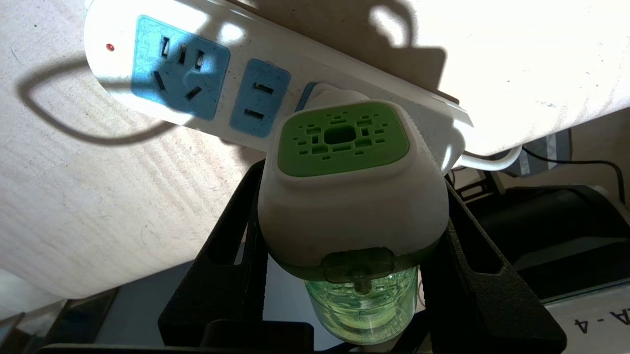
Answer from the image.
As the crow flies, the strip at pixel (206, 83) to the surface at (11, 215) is 7.0 in.
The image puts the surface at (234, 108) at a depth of 5.7 in.
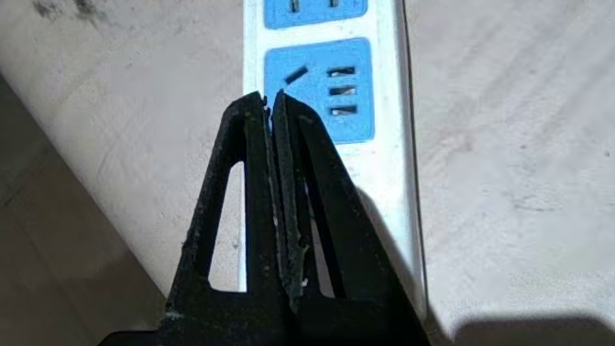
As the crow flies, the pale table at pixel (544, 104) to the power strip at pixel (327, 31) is 2.8 in.
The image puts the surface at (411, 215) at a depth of 6.8 in.
